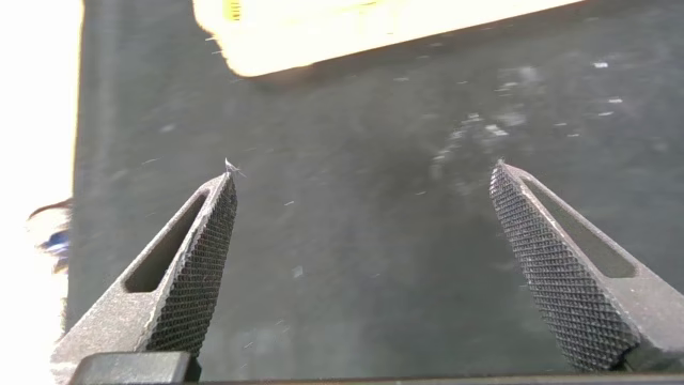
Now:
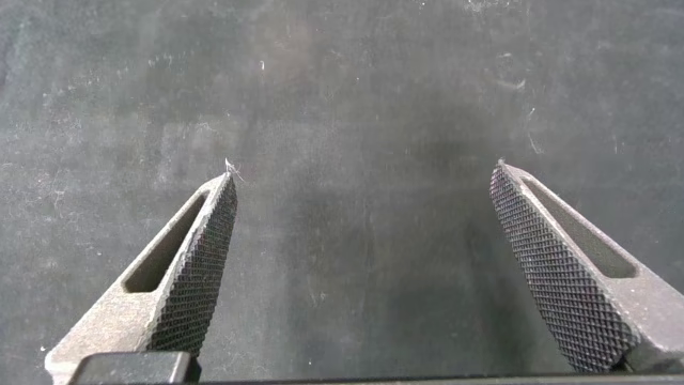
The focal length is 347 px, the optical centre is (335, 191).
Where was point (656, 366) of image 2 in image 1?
on the gripper
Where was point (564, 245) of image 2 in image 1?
on the gripper
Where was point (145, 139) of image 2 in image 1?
[222, 352]
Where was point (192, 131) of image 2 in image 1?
[255, 341]
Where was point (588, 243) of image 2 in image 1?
on the gripper
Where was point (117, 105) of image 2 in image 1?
hidden
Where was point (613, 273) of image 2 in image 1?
on the gripper
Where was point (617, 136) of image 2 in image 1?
hidden
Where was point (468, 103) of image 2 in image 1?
[466, 292]
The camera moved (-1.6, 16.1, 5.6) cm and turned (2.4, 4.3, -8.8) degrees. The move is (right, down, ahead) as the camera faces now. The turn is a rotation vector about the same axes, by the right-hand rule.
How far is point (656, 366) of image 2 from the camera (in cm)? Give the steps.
Match in image 1: it moves with the camera, so can't triangulate
Depth by eye: about 6.5 cm
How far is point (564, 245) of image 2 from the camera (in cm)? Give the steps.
Match in image 1: it moves with the camera, so can't triangulate
Depth by eye: about 8.7 cm
